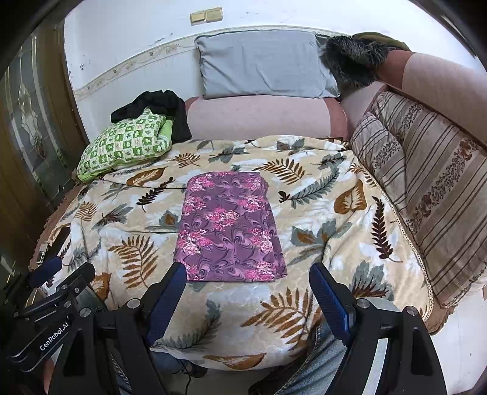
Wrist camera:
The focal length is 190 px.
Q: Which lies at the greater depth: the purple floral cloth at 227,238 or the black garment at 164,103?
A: the black garment
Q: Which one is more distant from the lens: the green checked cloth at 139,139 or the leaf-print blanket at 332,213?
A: the green checked cloth
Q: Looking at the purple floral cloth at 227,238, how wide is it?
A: 21.4 cm
